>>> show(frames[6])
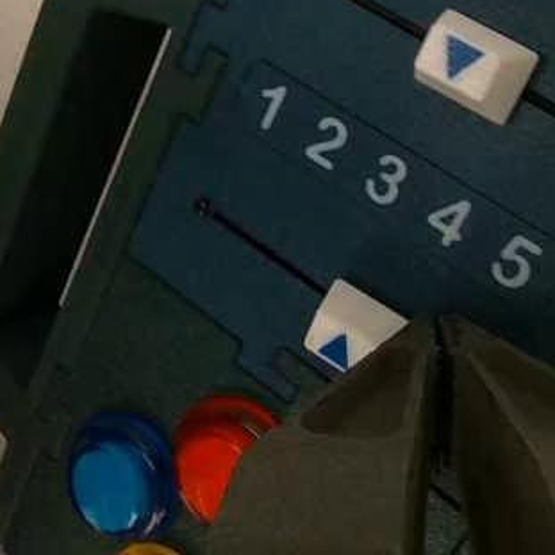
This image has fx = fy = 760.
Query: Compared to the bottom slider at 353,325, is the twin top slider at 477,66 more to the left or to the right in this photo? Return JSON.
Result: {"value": "right"}
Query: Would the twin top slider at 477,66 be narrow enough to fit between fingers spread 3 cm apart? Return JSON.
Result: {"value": true}
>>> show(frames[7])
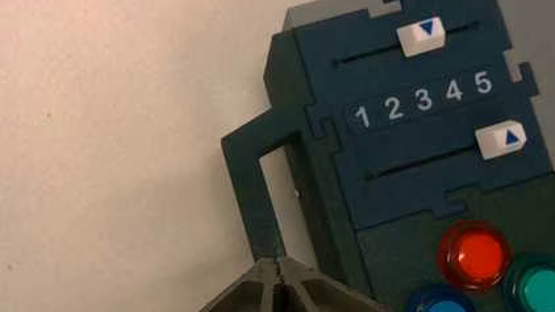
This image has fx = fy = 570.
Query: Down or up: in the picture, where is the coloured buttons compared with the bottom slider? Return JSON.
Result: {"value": "down"}
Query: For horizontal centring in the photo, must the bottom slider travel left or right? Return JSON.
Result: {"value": "left"}
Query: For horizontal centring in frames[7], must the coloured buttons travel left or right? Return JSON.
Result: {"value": "left"}
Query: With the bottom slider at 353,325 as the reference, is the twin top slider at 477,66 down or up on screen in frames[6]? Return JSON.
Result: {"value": "up"}
